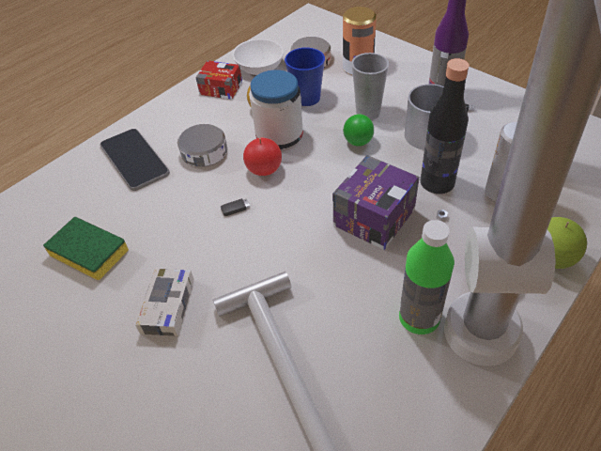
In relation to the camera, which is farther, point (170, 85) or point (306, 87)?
point (170, 85)

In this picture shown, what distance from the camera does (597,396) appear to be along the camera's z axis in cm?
152.4

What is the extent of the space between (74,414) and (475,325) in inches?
20.42

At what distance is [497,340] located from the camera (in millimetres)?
717

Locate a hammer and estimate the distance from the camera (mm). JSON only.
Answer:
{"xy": [279, 351], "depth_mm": 738}

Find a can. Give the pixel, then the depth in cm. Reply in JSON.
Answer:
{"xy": [358, 34], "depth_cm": 109.6}

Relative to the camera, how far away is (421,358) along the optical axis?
74.6 cm

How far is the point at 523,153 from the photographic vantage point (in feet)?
1.67

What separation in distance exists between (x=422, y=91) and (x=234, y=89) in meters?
0.38

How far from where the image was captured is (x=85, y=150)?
106.0 cm

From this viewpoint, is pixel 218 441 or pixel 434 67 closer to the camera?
pixel 218 441

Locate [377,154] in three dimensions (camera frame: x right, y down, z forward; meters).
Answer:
(0.140, -0.128, 1.012)

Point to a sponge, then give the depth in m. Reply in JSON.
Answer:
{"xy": [86, 247], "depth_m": 0.872}

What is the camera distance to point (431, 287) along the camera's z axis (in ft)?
2.24

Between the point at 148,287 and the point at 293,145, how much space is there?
0.38m

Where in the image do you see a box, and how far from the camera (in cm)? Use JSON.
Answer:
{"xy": [219, 79], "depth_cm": 111.4}

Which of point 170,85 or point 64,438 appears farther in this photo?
point 170,85

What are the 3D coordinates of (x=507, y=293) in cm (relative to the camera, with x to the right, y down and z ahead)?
(23.8, 7.8, 63.7)

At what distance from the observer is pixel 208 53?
108.36 inches

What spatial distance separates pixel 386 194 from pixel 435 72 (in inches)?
13.64

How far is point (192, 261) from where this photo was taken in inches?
34.49
